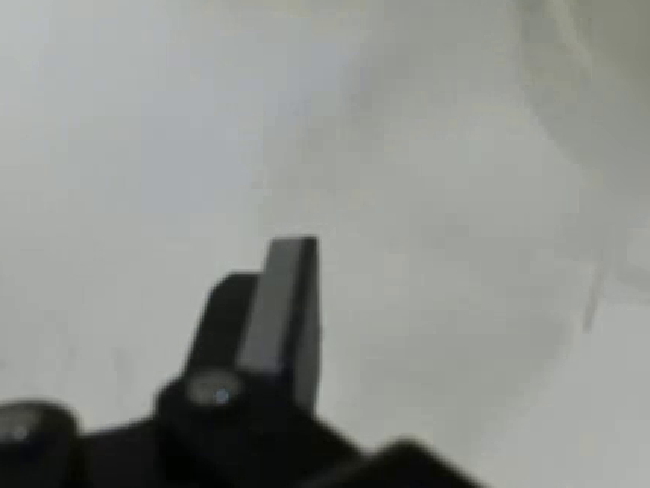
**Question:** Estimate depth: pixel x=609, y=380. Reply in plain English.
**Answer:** I'd estimate 0.320 meters.

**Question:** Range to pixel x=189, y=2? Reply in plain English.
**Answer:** 0.318 meters from the camera.

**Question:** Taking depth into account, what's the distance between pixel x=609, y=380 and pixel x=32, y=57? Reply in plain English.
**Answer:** ~0.193 meters

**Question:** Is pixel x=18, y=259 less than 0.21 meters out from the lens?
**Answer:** no

